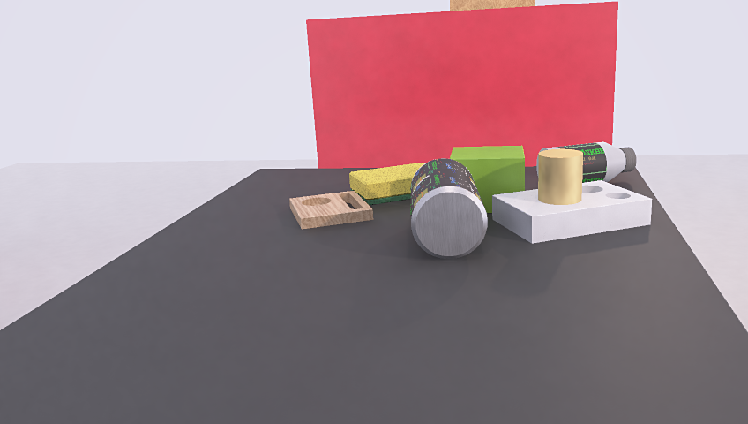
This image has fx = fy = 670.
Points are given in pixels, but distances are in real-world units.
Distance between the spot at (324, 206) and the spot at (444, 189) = 20 centimetres
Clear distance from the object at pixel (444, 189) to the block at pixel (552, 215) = 2 centimetres
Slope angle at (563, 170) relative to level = 90 deg
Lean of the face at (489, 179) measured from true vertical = 0 deg
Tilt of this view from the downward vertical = 74 deg
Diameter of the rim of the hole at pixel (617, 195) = 2 centimetres
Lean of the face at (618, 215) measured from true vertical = 0 deg
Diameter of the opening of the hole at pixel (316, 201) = 3 centimetres
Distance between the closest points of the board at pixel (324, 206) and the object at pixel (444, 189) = 5 centimetres
